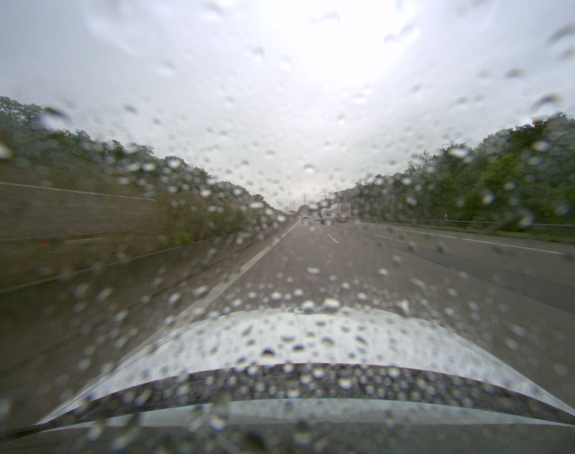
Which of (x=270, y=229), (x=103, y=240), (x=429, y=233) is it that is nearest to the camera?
(x=103, y=240)

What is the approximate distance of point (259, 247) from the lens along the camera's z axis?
12.2m

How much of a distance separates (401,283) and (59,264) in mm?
6458

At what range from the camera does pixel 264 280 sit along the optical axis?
6.17m

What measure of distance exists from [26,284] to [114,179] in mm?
2673

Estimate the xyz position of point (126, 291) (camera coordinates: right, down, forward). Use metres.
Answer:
(-2.71, 1.07, 4.47)

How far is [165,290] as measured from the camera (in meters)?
5.36

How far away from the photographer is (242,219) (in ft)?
39.2

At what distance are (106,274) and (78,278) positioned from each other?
0.43 m

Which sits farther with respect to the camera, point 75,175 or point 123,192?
point 123,192

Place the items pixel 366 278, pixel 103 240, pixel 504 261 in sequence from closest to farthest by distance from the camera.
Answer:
1. pixel 103 240
2. pixel 366 278
3. pixel 504 261

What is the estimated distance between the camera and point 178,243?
6.61m

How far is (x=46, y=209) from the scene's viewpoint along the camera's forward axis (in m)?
3.99

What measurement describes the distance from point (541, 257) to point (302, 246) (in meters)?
9.00

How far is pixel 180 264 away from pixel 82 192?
2549mm

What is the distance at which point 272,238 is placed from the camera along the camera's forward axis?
16863 millimetres

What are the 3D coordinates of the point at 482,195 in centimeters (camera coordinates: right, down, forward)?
(1779, -280, 2101)

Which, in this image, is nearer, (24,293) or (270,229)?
(24,293)

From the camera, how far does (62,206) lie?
3.73m

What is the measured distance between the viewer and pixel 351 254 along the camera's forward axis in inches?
366

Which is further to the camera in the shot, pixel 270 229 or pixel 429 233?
pixel 270 229

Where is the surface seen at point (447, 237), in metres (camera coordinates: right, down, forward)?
(9.90, 0.64, 14.48)

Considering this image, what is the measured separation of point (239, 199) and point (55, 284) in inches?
429
